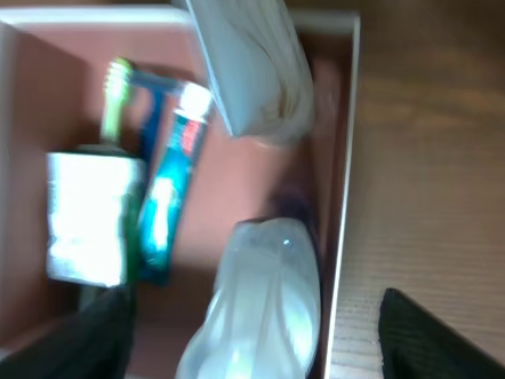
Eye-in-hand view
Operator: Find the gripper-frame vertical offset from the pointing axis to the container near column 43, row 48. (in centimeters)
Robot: Move the gripper 5.3 cm up.
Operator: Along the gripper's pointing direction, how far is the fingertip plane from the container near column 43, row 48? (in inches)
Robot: Roughly 6.3 in ahead of the tips.
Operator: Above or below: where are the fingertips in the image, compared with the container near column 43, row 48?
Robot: In the image, the fingertips are below the container near column 43, row 48.
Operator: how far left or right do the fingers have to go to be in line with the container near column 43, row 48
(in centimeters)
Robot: 12.7 cm to the left.
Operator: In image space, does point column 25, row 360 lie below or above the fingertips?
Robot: In the picture, point column 25, row 360 is below the fingertips.
